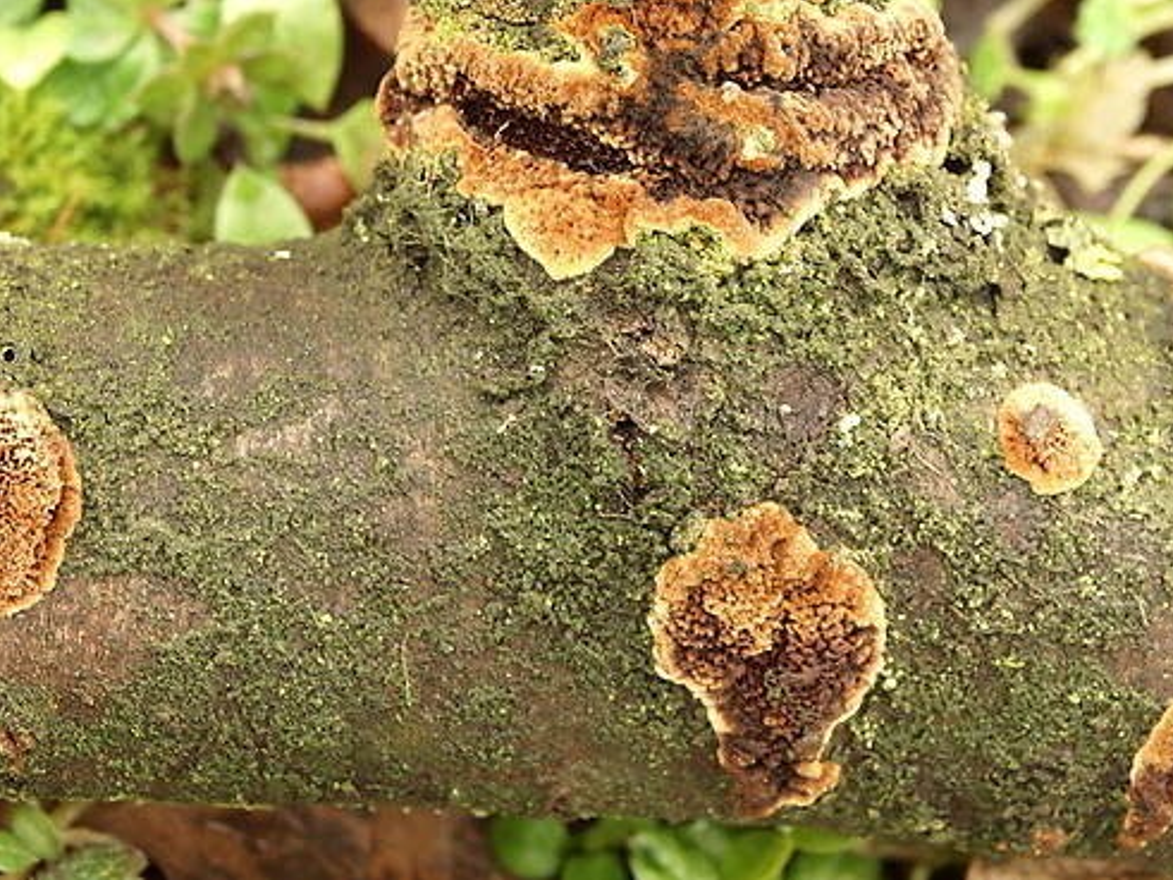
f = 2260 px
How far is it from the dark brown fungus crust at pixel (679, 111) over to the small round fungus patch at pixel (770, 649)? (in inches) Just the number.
1.8
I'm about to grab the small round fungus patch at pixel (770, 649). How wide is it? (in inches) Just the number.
0.8
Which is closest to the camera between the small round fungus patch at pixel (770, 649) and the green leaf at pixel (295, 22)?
small round fungus patch
